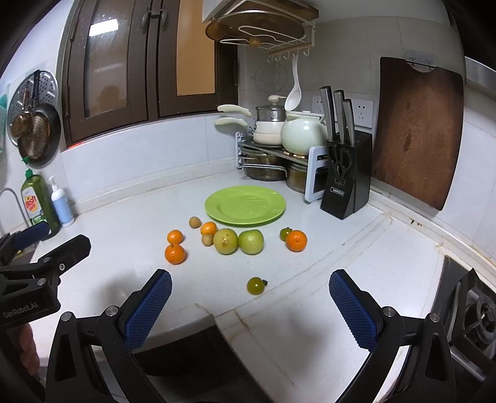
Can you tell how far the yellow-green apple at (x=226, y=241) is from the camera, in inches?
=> I'd estimate 13.7 inches.
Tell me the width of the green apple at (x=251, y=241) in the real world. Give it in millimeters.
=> It measures about 48 millimeters.
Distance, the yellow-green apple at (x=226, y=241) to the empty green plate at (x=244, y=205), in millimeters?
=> I'd say 204 millimeters.
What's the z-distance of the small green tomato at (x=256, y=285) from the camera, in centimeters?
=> Looks like 28.1 centimeters.
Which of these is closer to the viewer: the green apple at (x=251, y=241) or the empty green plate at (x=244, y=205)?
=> The green apple is closer to the camera.
